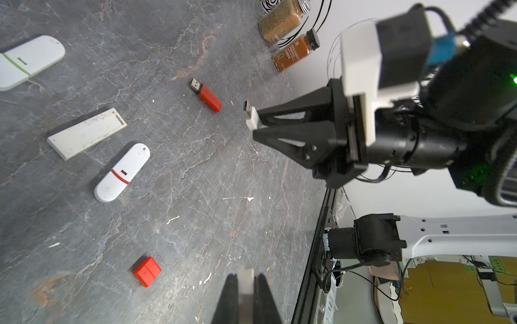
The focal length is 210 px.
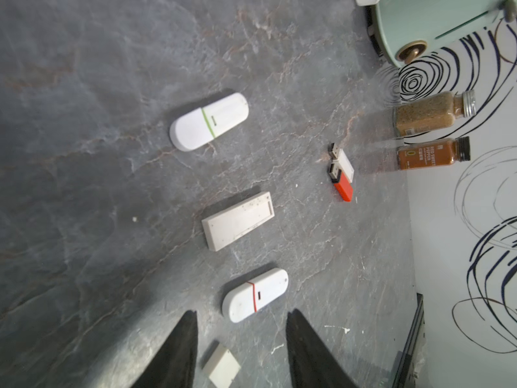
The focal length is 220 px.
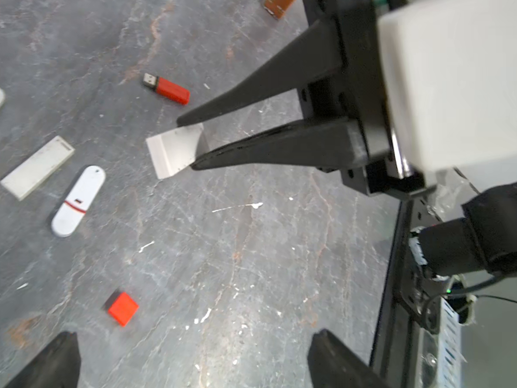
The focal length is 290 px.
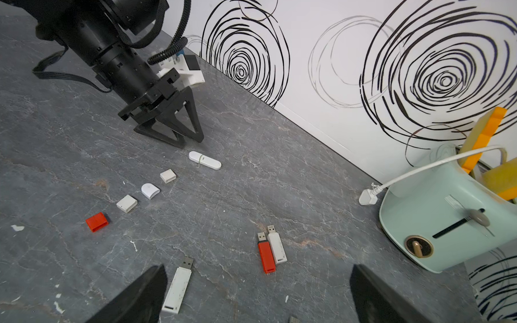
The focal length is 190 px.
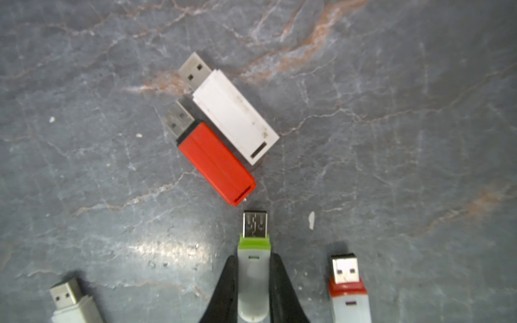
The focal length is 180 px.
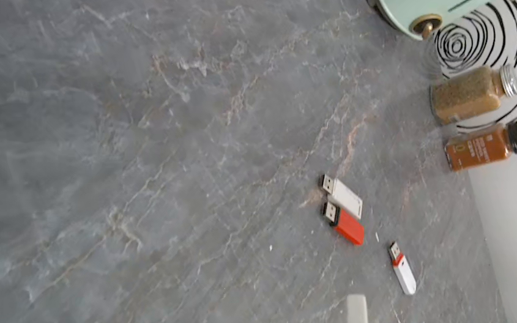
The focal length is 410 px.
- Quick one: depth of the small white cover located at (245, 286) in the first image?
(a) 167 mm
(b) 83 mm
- (b) 83 mm
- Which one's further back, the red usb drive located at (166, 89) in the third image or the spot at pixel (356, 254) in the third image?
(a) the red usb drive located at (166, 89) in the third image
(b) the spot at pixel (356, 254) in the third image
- (b) the spot at pixel (356, 254) in the third image
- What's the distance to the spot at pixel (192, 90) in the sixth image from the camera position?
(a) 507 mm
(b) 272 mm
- (b) 272 mm
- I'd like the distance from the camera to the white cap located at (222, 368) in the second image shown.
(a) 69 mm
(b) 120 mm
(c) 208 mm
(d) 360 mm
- (b) 120 mm
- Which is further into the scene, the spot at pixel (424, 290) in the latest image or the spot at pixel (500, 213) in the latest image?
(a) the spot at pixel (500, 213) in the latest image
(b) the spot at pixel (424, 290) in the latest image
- (a) the spot at pixel (500, 213) in the latest image
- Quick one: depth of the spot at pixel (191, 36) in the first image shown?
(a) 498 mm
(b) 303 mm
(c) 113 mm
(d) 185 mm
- (b) 303 mm
